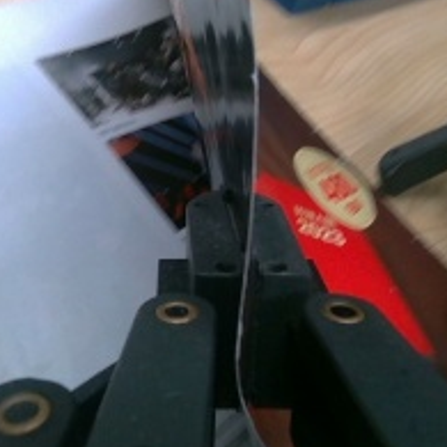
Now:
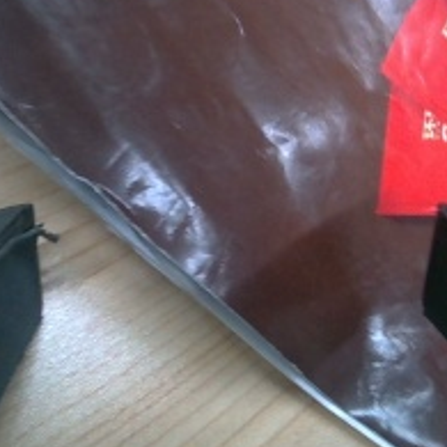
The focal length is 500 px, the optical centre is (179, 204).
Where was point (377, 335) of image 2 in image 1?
hidden
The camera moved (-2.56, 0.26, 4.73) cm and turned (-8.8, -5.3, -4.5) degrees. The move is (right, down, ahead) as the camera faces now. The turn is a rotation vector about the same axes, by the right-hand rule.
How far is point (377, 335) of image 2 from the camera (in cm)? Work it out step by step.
Match in image 1: hidden, so can't triangulate
Depth by eye ≈ 10.4 cm
